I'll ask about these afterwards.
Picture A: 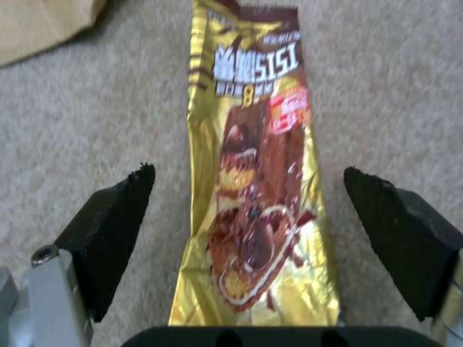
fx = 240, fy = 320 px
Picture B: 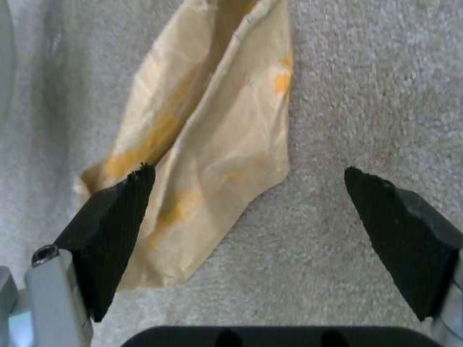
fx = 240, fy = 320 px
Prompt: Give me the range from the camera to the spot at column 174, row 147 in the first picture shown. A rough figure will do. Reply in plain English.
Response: Its depth is about 13 cm.

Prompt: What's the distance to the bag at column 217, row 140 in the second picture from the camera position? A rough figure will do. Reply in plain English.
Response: Maybe 14 cm.

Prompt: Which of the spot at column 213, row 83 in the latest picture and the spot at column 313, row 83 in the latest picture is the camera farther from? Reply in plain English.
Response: That would be the spot at column 313, row 83 in the latest picture.

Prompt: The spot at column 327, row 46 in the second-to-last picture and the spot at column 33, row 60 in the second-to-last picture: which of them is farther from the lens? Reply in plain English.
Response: Farther: the spot at column 33, row 60 in the second-to-last picture

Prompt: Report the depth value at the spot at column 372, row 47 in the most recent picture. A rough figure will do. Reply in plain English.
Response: Approximately 14 cm.

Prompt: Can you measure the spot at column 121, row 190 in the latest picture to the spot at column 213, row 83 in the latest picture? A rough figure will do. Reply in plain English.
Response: I'd say 6 cm.

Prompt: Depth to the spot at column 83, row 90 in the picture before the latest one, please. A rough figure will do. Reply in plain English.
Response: Depth: 15 cm.

